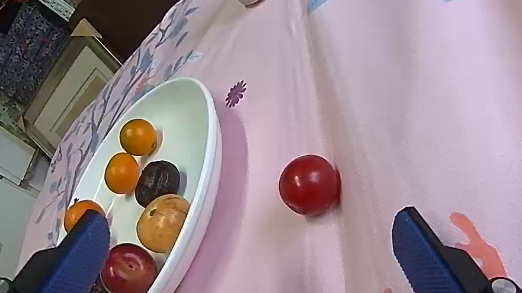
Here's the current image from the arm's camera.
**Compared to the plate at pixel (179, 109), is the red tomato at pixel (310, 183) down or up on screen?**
Down.

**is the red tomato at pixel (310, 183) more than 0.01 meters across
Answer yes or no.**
Yes.

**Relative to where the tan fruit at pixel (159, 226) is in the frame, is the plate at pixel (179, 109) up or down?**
Up.

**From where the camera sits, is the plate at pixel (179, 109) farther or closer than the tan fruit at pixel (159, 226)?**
Farther.

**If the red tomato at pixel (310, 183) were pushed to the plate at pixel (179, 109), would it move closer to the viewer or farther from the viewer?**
Farther.

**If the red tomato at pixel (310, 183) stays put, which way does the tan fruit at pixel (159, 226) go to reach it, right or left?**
Right.

